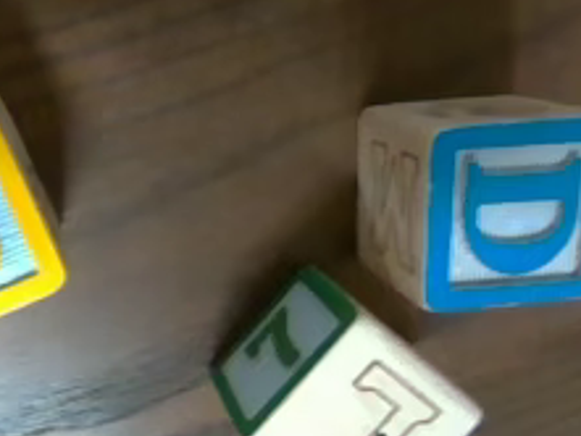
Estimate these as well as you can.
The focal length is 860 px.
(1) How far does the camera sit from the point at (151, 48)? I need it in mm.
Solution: 153 mm
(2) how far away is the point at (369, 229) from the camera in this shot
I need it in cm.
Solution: 16.5 cm
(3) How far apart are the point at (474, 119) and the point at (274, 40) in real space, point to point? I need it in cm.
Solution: 3.9 cm
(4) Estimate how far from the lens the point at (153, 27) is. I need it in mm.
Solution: 152 mm
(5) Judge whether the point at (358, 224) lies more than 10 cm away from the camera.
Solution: yep
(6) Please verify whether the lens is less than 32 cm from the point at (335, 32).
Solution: yep
